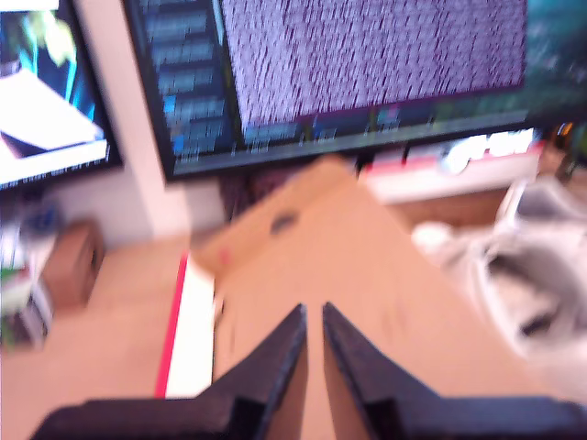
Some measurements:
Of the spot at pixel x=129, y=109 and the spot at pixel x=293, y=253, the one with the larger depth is the spot at pixel x=129, y=109.
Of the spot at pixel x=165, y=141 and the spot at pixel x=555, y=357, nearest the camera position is the spot at pixel x=555, y=357.
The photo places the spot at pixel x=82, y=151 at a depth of 0.464 m.
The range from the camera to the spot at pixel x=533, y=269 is 0.323 m.
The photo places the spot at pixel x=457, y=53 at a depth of 0.483 m.
